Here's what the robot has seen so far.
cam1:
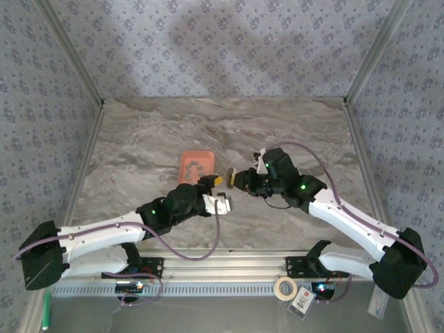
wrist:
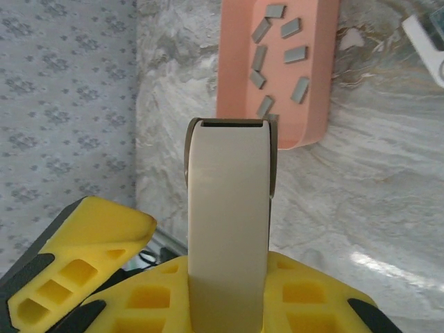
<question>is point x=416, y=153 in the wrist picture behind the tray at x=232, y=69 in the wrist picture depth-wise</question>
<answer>no</answer>
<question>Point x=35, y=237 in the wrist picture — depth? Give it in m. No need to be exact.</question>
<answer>0.60</answer>
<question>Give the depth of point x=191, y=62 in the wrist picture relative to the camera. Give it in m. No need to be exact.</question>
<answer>0.45</answer>
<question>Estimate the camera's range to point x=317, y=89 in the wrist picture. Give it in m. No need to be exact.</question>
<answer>0.24</answer>
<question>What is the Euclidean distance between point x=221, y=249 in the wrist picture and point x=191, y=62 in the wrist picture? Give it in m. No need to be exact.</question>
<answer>0.43</answer>
